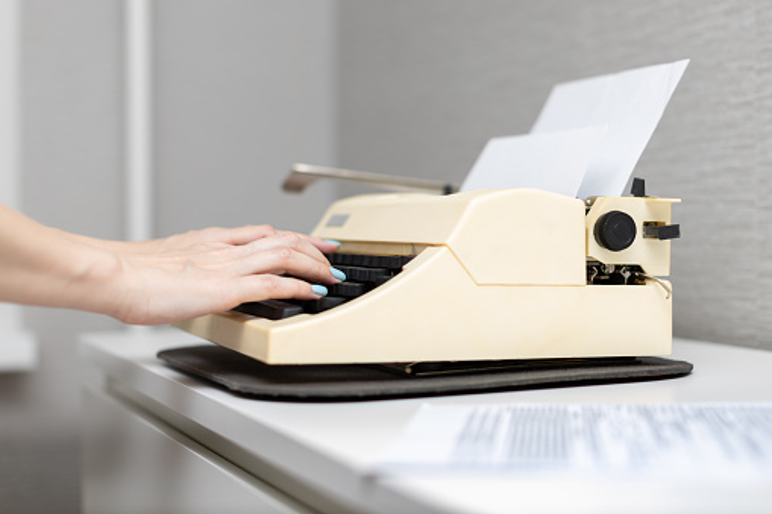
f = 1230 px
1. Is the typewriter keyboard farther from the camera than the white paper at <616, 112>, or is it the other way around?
The white paper.
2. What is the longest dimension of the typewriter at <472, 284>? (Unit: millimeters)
366 mm.
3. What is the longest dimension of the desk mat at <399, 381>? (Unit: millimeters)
378 mm.
